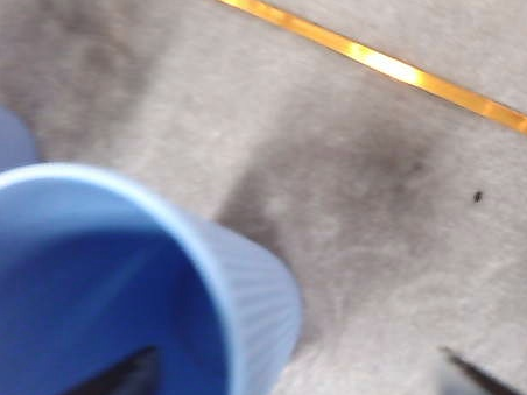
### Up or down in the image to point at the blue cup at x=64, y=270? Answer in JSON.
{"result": "up"}

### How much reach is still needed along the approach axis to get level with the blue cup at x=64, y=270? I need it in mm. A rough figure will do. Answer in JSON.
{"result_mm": 17}

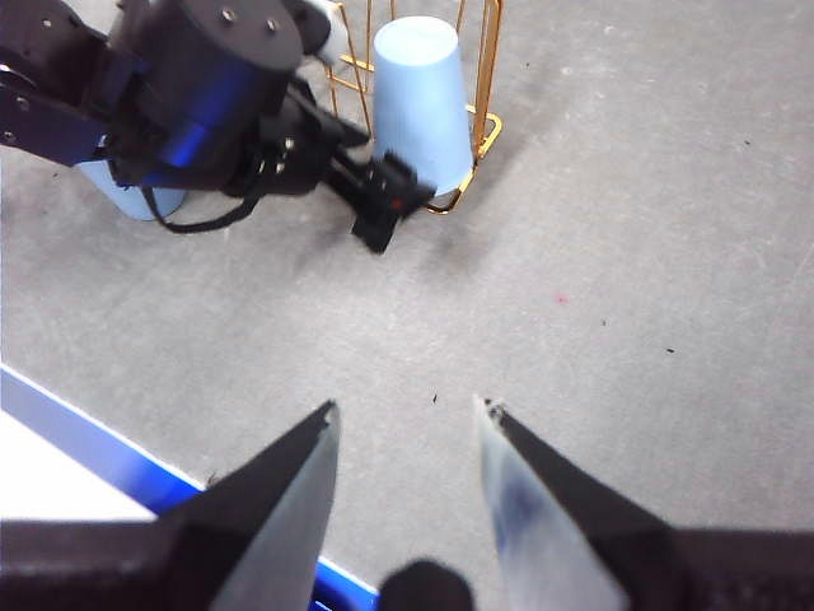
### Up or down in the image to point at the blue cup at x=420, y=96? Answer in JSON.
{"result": "up"}

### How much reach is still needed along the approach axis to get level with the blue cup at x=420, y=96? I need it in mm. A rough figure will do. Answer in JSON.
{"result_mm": 294}

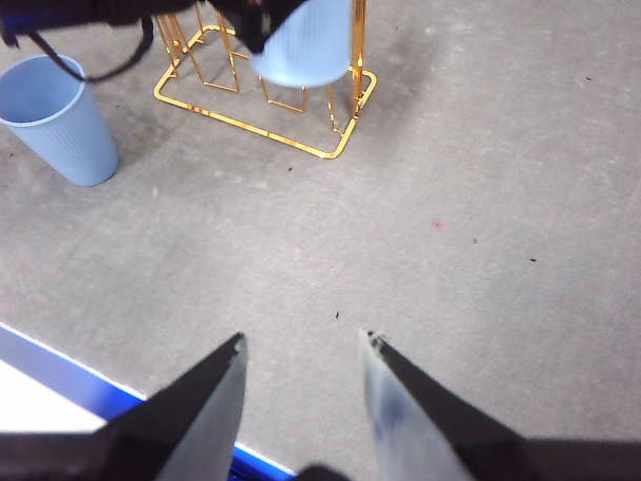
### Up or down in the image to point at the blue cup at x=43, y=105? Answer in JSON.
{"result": "up"}

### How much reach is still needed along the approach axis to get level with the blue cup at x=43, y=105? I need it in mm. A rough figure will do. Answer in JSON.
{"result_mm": 358}

